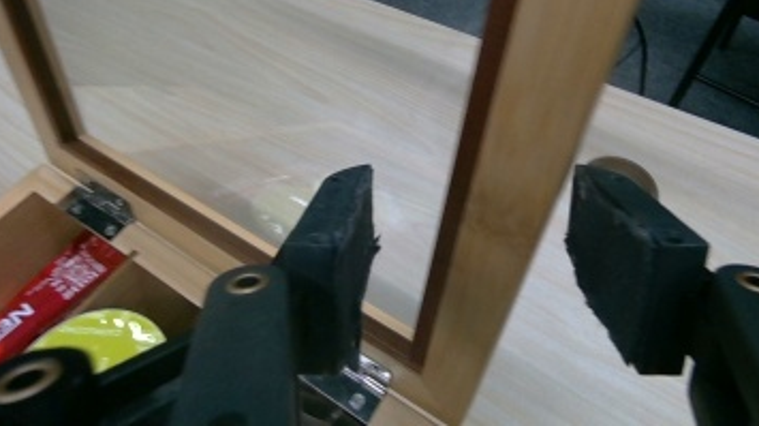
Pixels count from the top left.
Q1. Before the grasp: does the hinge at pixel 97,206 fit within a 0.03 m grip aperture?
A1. yes

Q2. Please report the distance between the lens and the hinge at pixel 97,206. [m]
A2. Somewhere near 0.211 m.

